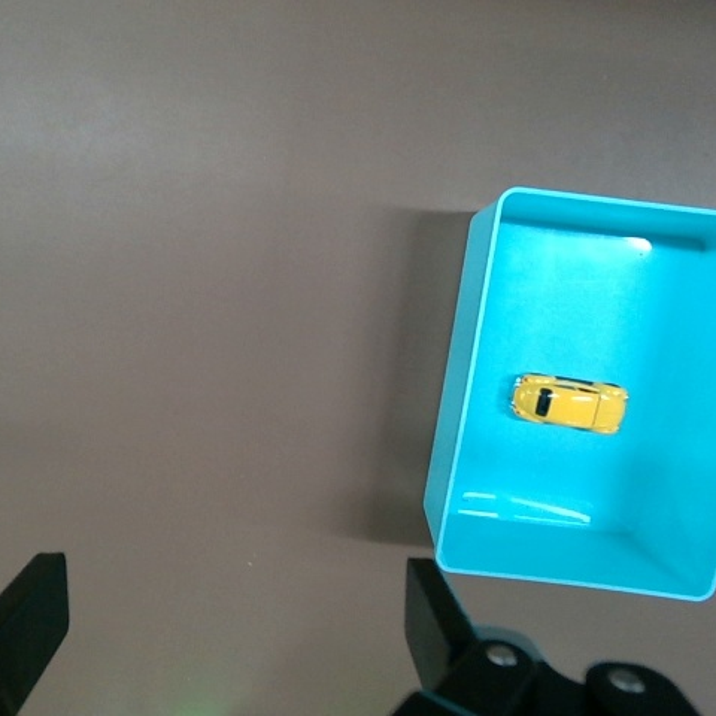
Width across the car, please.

44 millimeters

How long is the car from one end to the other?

104 millimeters

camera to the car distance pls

535 millimeters

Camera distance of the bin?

436 millimeters

